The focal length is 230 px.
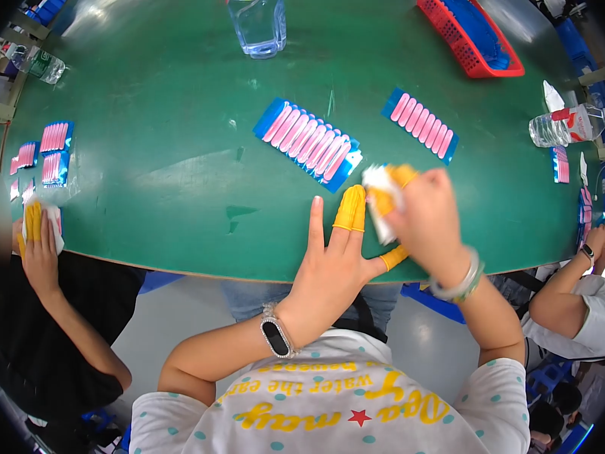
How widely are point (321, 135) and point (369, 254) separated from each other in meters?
0.151

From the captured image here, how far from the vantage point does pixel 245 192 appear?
0.264 m

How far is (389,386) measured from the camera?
19.4 cm

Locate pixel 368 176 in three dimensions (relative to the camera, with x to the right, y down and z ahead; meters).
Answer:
(0.076, -0.058, 0.257)

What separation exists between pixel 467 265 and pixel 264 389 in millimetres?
261

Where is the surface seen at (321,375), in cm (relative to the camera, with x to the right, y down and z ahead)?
(2.2, 17.3, 23.1)

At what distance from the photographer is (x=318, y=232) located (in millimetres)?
242

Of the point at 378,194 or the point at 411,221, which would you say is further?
the point at 378,194

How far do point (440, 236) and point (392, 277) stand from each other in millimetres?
92

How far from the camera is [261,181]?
263mm

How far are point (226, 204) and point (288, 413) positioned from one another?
24.0 centimetres

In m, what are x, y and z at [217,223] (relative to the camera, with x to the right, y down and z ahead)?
(-0.102, -0.004, 0.266)

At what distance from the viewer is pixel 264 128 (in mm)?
256

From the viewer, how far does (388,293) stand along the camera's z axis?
0.462m

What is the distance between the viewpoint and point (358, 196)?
0.819 feet

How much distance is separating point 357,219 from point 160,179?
0.828ft

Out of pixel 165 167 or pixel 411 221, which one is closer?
pixel 411 221

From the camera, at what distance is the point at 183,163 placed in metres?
0.259

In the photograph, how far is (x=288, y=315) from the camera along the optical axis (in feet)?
0.749

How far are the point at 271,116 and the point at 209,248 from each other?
177 mm
